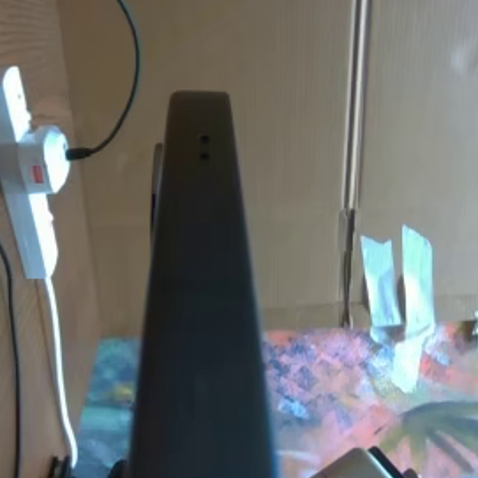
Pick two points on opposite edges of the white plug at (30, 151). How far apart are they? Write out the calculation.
Actual span ≈ 19.7 cm
Edges: (9, 68), (58, 256)
Span in the image = √((58 - 9)² + (256 - 68)²) = 194 px
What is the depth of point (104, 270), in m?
1.012
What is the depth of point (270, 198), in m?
0.956
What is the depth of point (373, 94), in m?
0.888
